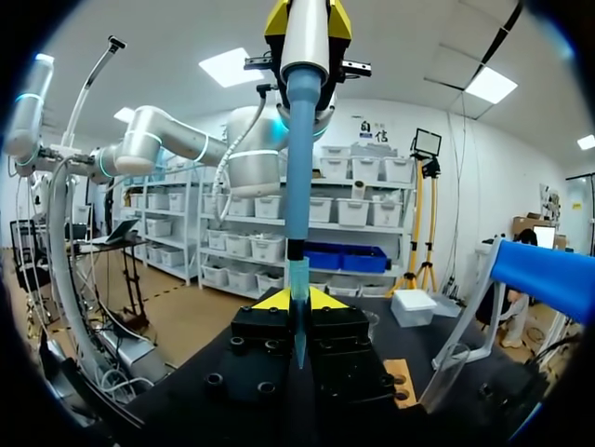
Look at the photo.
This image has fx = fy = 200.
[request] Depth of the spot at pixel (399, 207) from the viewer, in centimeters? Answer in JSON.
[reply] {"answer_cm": 162.9}
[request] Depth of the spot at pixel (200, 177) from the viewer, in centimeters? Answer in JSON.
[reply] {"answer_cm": 215.0}
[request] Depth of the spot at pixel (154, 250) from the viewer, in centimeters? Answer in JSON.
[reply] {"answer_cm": 243.7}
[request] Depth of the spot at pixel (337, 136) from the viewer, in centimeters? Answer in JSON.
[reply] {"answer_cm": 229.1}
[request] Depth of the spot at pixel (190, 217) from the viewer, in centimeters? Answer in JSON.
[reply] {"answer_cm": 246.1}
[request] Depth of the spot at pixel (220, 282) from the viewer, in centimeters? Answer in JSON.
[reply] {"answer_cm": 205.4}
